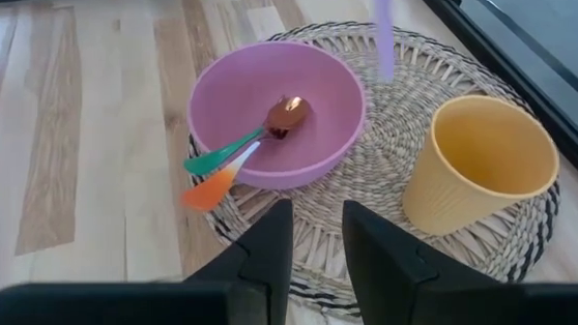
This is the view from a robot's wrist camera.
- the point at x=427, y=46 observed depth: 44 centimeters
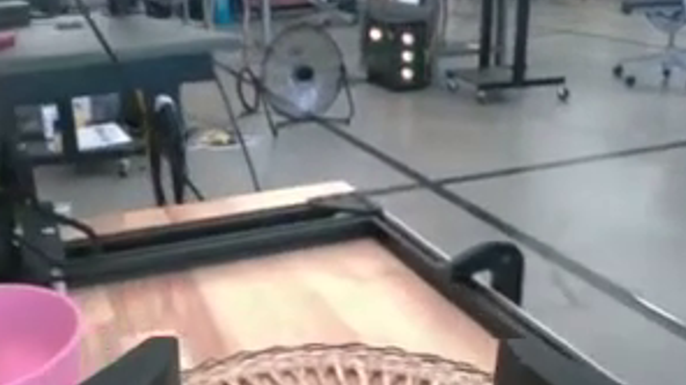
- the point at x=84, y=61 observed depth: 110 centimeters
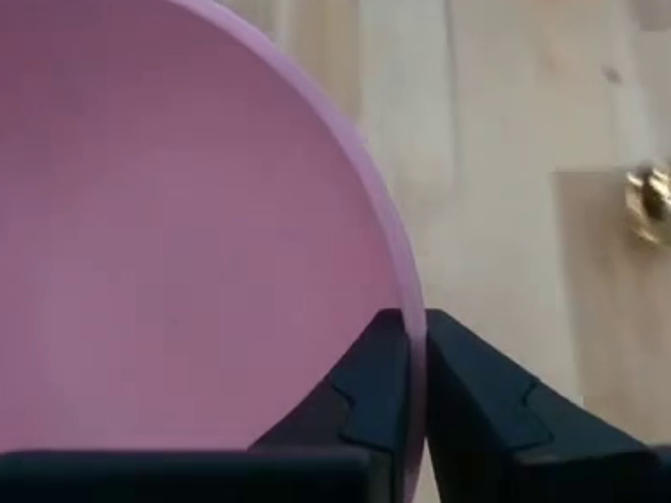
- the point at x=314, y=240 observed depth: 12 centimeters
